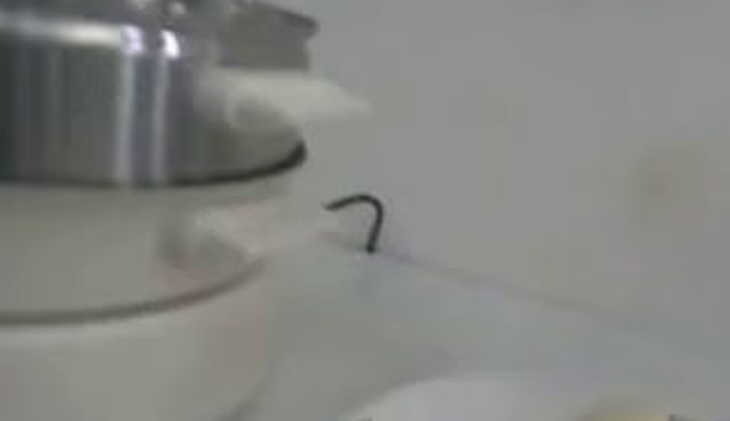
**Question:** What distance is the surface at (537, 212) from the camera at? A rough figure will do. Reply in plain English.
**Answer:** I'd say 26 in.

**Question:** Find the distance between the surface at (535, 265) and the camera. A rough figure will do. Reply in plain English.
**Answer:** 26 in.

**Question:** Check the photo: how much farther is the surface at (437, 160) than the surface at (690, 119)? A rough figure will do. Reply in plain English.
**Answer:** The surface at (437, 160) is farther by 4 in.

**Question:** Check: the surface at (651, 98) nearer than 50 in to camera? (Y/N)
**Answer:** Y.

